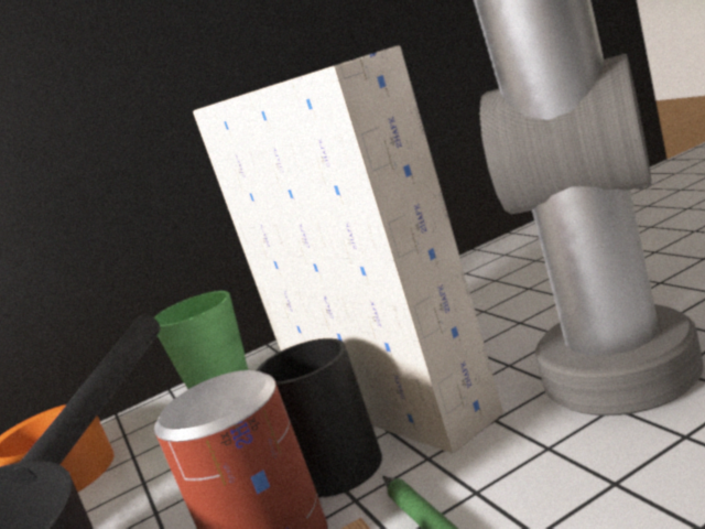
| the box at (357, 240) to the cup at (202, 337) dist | 228 mm |
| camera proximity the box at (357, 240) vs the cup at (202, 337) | the box |
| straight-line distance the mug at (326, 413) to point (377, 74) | 220 mm |
